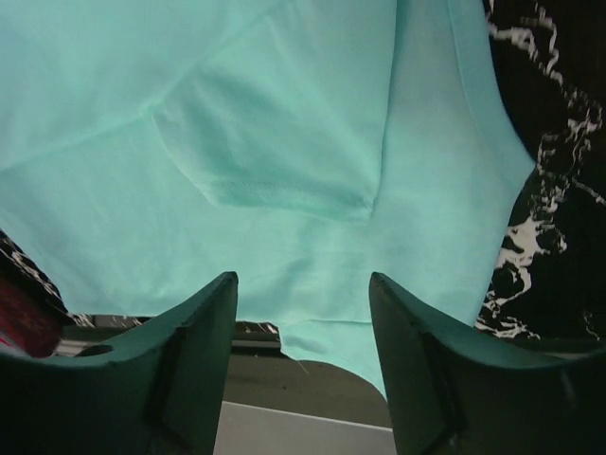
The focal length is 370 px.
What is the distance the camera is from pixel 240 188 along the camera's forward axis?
254mm

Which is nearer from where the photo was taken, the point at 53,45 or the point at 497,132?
the point at 497,132

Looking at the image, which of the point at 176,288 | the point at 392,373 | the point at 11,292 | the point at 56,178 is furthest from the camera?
the point at 11,292

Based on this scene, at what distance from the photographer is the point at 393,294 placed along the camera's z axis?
0.380ft

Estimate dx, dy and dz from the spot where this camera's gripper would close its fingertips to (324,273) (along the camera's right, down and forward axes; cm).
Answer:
(1.6, 1.5, 15.4)

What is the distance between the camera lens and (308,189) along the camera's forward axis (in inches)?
10.01

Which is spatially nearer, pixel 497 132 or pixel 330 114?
pixel 497 132

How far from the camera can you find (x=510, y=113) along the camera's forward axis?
0.180 metres

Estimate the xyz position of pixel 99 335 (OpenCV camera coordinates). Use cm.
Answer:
(-33.9, 16.9, 60.2)

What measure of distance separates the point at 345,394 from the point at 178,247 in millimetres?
245

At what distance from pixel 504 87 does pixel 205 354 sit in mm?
174

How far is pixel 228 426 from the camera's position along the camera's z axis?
651mm

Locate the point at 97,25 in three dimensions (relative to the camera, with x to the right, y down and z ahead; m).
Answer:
(-0.132, -0.130, 0.230)

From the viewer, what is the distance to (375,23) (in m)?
0.177

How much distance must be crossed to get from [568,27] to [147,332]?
0.194 metres

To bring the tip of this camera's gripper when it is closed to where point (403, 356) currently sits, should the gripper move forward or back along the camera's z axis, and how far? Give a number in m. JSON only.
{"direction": "back", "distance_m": 0.051}

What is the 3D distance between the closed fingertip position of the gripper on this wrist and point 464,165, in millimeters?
119

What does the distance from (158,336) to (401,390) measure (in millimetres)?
65

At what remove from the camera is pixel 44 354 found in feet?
1.931

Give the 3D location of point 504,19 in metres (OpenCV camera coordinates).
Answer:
(0.085, -0.091, 0.158)

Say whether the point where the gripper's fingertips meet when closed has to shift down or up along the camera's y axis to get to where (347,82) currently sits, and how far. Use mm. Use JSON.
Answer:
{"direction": "up", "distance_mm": 100}

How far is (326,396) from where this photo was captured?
43.8 centimetres

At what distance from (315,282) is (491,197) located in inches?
6.11

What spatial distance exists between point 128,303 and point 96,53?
33.3cm

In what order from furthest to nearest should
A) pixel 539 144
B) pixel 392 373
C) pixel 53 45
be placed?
pixel 53 45, pixel 539 144, pixel 392 373

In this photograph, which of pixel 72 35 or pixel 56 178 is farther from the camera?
pixel 56 178

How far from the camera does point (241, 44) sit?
0.207 m
